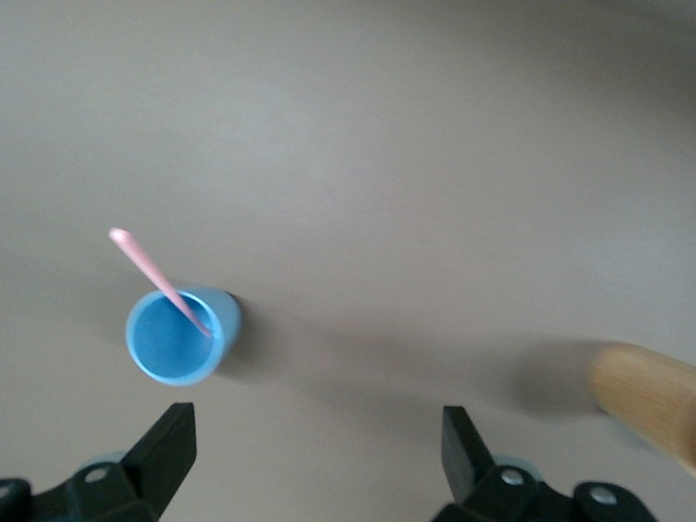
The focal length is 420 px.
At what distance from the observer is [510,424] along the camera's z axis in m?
0.457

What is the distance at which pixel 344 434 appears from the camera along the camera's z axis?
0.461 metres

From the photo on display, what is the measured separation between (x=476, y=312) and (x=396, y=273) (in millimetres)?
96

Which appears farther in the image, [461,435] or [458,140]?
[458,140]

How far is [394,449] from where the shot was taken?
461 millimetres

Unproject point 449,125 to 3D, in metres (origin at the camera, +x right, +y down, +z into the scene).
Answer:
(0.103, -0.142, 0.436)

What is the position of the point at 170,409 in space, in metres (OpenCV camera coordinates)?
(-0.061, 0.050, 0.141)

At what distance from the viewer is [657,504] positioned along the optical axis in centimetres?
45.9

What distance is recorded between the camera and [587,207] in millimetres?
439

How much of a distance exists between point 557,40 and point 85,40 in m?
0.489

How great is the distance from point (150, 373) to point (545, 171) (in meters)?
0.426

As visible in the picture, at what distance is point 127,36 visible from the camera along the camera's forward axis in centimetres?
43.5

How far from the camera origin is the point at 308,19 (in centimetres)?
43.0

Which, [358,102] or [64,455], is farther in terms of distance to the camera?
[64,455]

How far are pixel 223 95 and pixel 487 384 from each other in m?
0.417

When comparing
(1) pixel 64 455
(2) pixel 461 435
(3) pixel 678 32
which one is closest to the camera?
(2) pixel 461 435

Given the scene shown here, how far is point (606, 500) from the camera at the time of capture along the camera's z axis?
9.3cm
